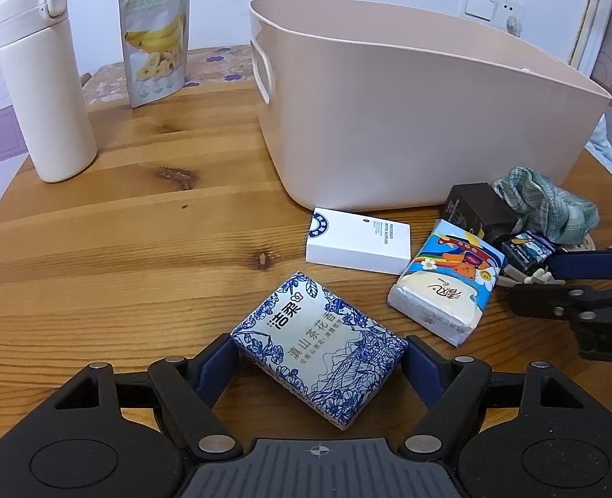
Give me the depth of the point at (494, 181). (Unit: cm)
22.2 cm
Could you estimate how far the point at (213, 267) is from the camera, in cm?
19.8 cm
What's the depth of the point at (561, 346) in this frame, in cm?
16.8 cm
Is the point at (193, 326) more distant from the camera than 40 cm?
no
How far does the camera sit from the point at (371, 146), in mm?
182 mm
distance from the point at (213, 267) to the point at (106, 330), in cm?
7.3 cm
